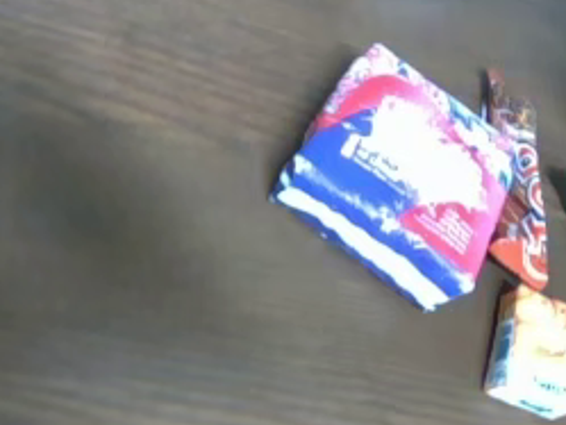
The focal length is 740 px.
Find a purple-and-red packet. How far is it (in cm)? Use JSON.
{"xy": [398, 173], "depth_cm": 46.3}
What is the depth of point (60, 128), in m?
0.439
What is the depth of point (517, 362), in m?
0.475
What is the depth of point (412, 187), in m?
0.464
